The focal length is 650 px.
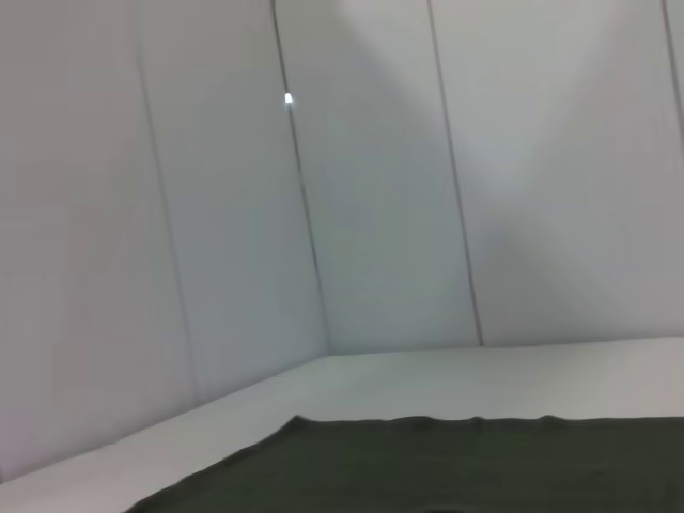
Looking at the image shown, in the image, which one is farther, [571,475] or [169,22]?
[169,22]

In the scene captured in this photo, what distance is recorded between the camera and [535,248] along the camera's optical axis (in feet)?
3.823

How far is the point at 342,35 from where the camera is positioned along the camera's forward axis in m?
1.366

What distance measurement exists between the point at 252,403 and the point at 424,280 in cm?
42.2

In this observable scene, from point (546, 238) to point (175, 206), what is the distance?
676mm

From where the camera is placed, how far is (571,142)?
3.635 ft

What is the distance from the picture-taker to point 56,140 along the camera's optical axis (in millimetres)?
1037

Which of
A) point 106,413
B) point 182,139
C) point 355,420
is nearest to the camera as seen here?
point 355,420

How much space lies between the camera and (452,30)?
121.4 cm

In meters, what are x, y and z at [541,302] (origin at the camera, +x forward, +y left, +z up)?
(1.170, -0.348, -0.079)

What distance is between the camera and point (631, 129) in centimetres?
105.0

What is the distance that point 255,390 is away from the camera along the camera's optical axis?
1.241 meters

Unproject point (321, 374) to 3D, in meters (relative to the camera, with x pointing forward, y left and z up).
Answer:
(1.281, 0.053, -0.229)

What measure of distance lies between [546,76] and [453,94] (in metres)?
0.177

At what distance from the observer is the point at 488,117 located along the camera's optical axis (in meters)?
1.191

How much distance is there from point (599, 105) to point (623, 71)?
0.062 meters

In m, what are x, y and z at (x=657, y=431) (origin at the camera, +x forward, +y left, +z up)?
(0.652, -0.309, -0.172)

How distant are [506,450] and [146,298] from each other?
0.703 metres

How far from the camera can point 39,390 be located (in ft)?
3.184

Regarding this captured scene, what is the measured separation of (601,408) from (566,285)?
412mm

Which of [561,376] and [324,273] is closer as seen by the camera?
[561,376]

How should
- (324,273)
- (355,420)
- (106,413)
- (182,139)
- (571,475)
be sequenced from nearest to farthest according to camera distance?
(571,475)
(355,420)
(106,413)
(182,139)
(324,273)

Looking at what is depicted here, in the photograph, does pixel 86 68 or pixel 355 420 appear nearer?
pixel 355 420
